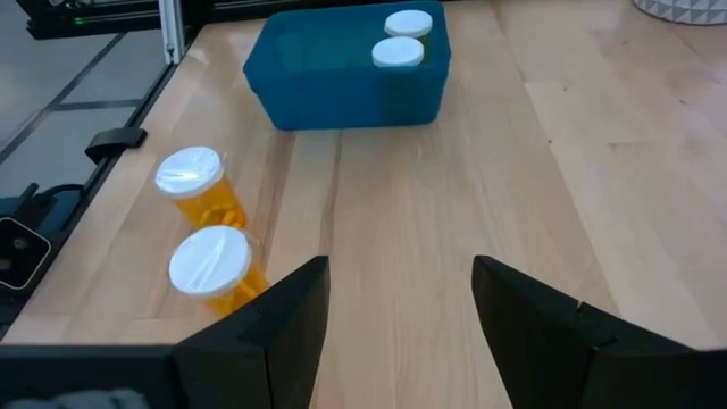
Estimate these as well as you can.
If the camera had to face the white cap at (190, 170) squarely, which way would it rotate, left or right?
=> left
To keep clear of the pale round cap at (210, 257), which way should the gripper head, right or left, from the camera's view?
=> right
If a crop mistakenly cut the white cap at (190, 170) out of the photo, which half was removed, left or right?
=> left
